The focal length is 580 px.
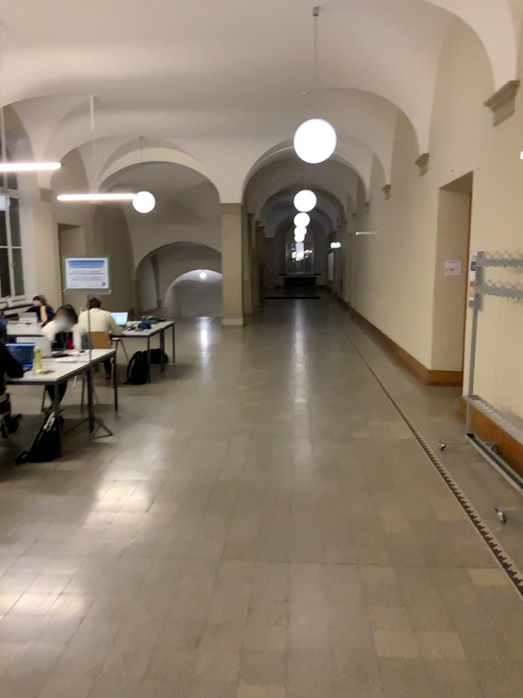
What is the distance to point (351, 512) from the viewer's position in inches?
158

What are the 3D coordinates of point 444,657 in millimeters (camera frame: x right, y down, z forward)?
(809, 1389, 2543)

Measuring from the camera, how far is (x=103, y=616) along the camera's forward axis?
2.82m

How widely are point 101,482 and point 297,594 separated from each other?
2.07 m

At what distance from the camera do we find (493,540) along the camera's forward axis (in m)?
3.58

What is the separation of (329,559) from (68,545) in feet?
5.21

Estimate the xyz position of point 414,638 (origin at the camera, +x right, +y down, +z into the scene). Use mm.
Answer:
(711, 1371, 2670)

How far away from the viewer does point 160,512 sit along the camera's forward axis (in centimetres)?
398

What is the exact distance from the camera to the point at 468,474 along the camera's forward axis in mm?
4598

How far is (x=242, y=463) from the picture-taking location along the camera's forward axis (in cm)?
489

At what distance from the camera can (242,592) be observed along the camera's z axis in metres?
3.05

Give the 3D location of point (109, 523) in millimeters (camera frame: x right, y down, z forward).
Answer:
(-1002, 1204, 3820)

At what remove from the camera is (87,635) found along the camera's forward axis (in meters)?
2.68

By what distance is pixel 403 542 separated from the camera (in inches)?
141

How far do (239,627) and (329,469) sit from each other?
2.15 m
